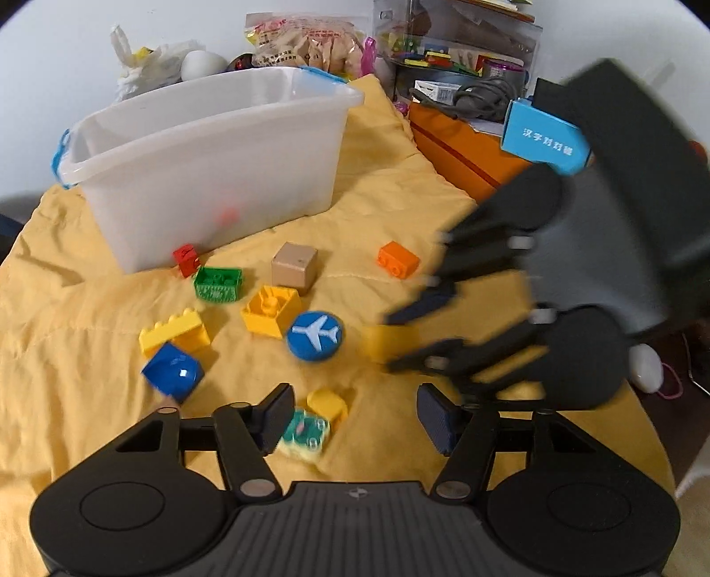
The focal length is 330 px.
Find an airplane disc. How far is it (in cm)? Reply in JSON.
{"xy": [314, 336], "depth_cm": 23.2}
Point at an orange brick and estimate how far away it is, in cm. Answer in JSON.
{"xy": [398, 258], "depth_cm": 28.1}
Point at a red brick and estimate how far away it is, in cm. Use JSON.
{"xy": [187, 260], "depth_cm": 26.5}
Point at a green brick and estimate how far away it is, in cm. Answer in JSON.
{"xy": [218, 284], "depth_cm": 24.8}
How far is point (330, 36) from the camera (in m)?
0.45
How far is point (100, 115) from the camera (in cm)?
23.2
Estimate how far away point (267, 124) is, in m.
0.23
